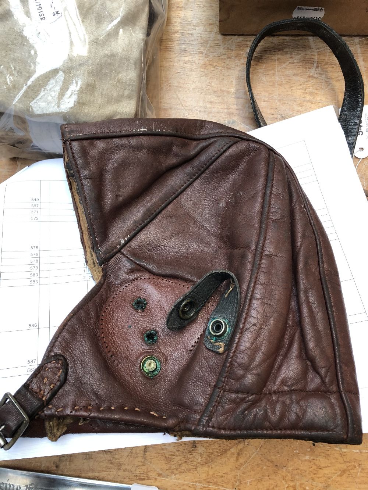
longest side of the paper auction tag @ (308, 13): 2.4 cm.
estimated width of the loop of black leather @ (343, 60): 8.9 cm.
